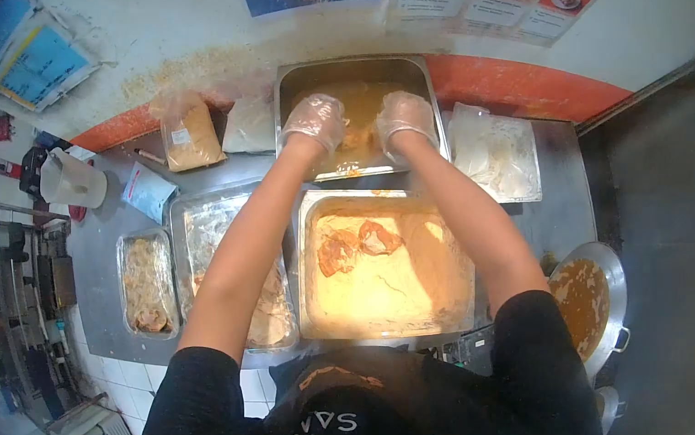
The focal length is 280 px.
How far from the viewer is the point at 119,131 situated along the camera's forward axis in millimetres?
580

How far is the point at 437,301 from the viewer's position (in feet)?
1.890

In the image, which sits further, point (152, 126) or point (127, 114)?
point (152, 126)

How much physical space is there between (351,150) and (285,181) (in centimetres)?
21.1

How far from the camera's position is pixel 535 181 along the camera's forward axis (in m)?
0.721

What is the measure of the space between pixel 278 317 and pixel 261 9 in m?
0.616

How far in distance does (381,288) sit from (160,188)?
0.584m

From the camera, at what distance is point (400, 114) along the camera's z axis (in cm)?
44.7

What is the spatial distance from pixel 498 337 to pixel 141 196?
31.53 inches

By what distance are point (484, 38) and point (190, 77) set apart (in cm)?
63.3

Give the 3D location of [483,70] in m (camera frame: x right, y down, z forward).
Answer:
(0.345, -0.385, 0.599)

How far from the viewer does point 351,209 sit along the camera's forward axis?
592 mm

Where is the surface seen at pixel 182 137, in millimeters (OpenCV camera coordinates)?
(-387, -184, 556)

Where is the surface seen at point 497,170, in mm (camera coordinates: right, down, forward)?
(482, -154, 808)

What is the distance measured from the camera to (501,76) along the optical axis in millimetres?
620

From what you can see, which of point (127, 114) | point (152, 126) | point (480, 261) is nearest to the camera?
point (480, 261)

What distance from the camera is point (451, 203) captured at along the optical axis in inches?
14.65

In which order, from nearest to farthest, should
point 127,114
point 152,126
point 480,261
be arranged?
1. point 480,261
2. point 127,114
3. point 152,126

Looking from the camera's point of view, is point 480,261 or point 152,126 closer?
point 480,261

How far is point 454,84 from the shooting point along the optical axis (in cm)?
65.6

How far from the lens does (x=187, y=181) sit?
0.641m

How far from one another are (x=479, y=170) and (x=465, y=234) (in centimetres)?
52.7
